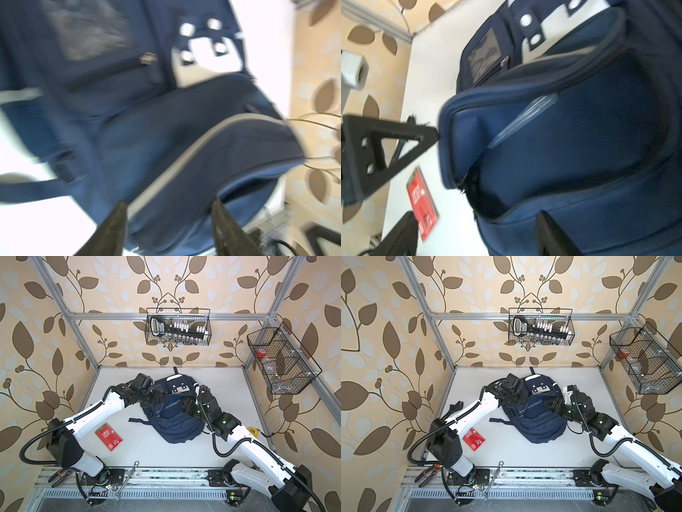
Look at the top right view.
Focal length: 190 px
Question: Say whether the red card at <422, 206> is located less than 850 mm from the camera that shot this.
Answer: Yep

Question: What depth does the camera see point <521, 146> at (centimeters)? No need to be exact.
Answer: The depth is 22 cm.

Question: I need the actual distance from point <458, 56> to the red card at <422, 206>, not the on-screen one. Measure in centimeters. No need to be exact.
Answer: I'd say 39 cm.

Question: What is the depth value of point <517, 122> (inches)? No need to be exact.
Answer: It's roughly 9 in from the lens.

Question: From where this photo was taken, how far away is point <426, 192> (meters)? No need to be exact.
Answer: Roughly 0.48 m.

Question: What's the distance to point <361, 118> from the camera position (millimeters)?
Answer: It's 155 mm away.

